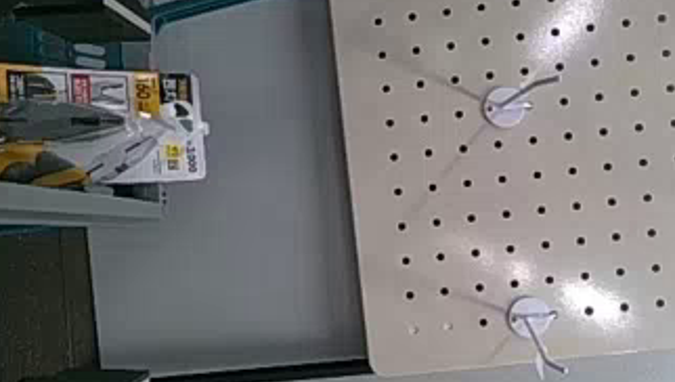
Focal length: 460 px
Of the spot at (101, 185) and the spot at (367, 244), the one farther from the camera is the spot at (367, 244).
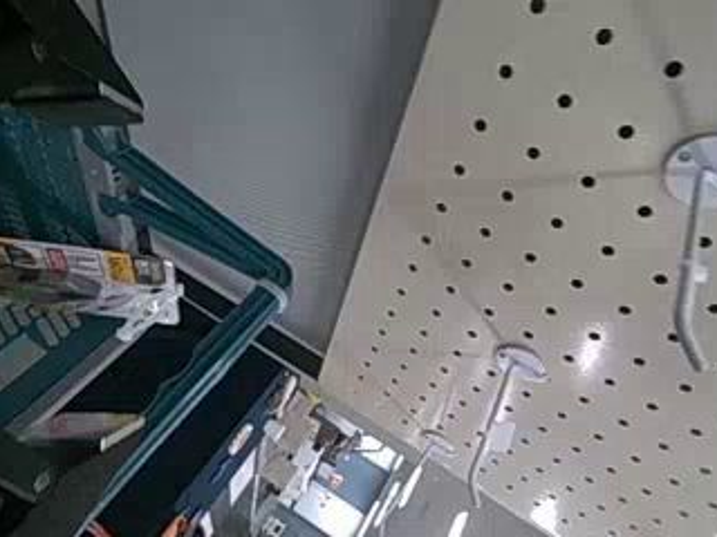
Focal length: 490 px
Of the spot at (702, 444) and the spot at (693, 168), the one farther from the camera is the spot at (702, 444).
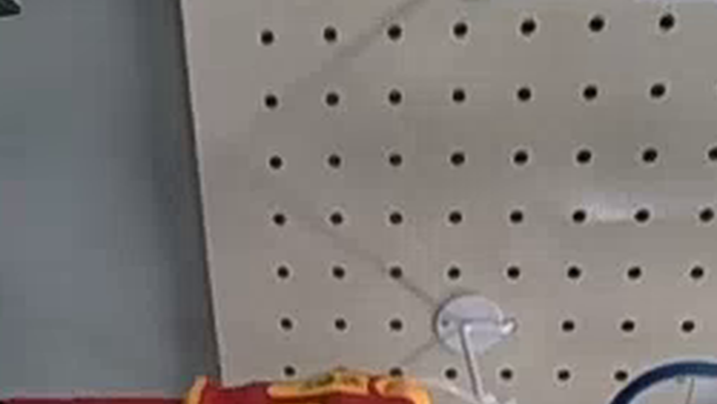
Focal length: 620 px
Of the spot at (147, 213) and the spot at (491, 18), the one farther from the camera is the spot at (147, 213).
